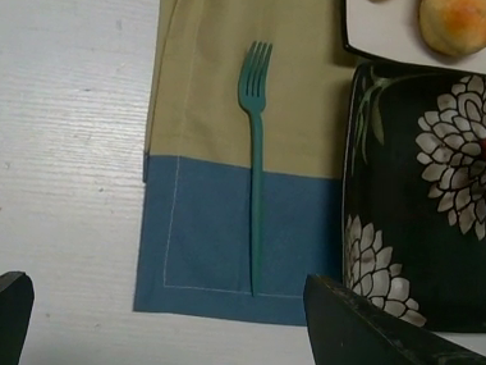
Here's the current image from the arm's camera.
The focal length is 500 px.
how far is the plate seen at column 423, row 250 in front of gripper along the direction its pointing 148 millimeters
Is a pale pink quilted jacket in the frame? no
